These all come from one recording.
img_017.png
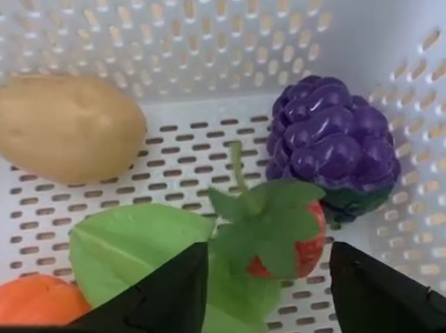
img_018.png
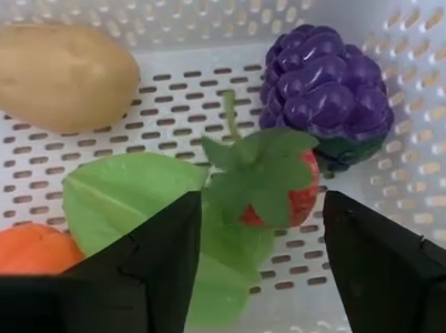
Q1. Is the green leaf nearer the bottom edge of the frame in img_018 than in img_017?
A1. No.

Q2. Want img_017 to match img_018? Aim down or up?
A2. Down.

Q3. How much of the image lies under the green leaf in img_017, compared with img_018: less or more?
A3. Less.

